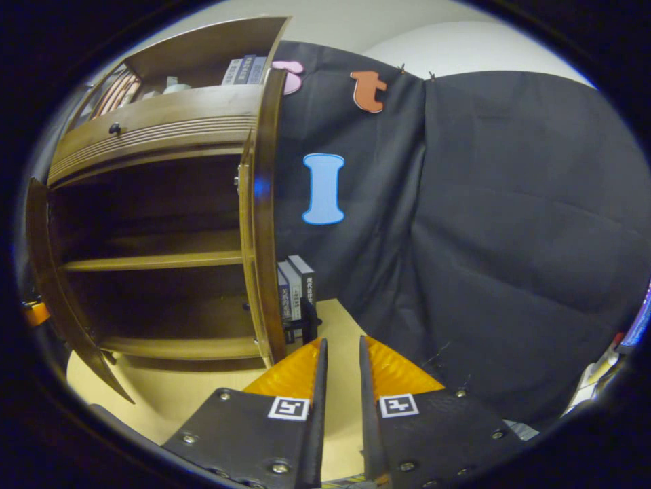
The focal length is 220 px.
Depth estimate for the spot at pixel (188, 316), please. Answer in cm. 55.6 centimetres
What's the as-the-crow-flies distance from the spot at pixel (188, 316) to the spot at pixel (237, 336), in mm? 210 millimetres
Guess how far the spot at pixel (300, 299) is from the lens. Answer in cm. 55.7 centimetres
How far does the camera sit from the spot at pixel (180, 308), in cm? 59.8 centimetres
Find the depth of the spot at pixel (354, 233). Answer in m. 0.862 metres
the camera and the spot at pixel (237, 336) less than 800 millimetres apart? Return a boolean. true
